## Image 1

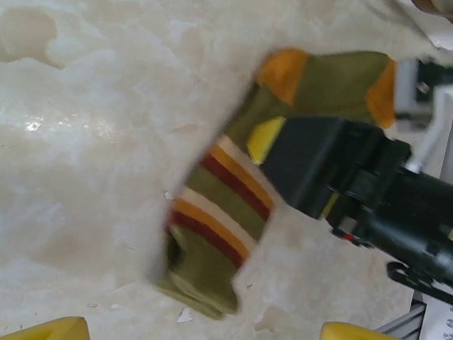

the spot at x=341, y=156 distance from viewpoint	23.1 cm
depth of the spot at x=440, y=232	21.8 cm
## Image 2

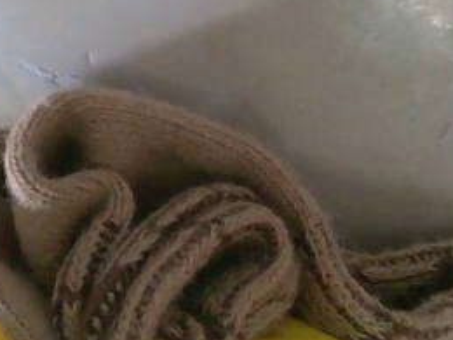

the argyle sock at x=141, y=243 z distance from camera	7.8 cm
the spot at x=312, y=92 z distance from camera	8.7 cm
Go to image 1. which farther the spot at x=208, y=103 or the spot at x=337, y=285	The spot at x=337, y=285
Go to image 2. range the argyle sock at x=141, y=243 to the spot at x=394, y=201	4.0 cm
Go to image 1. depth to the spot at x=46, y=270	21.3 cm
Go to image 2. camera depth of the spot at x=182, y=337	7.9 cm
